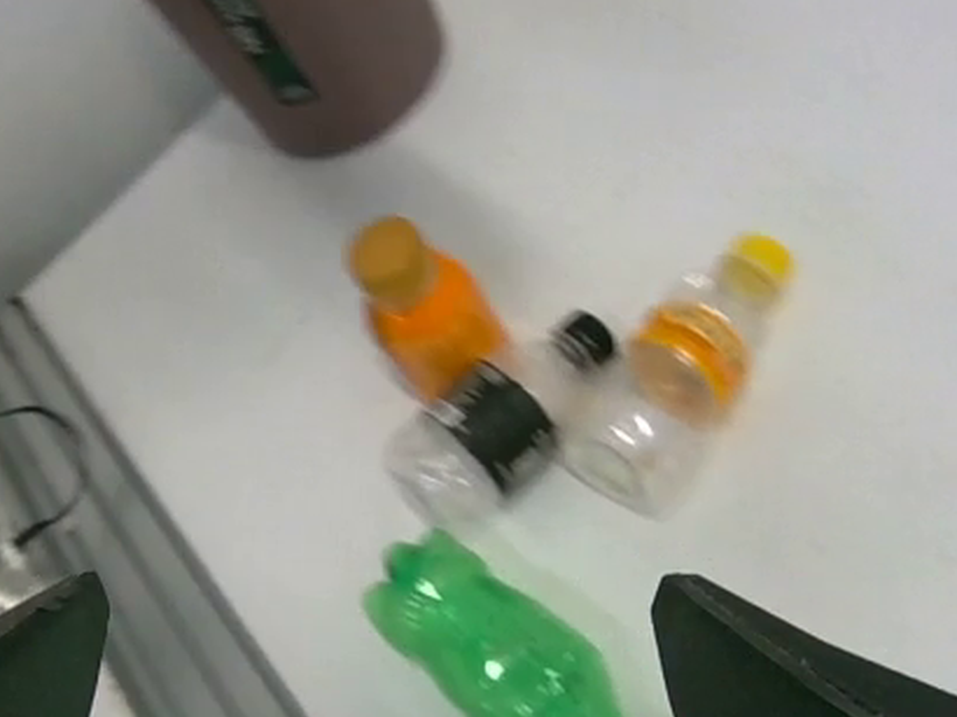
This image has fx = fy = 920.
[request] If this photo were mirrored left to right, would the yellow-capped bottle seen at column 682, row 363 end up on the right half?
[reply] no
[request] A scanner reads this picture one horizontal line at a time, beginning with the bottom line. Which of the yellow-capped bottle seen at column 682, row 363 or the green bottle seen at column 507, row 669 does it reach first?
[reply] the green bottle
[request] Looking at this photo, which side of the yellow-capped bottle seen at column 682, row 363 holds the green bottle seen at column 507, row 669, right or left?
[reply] left
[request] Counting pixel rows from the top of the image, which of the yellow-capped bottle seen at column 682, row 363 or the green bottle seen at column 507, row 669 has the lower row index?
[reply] the yellow-capped bottle
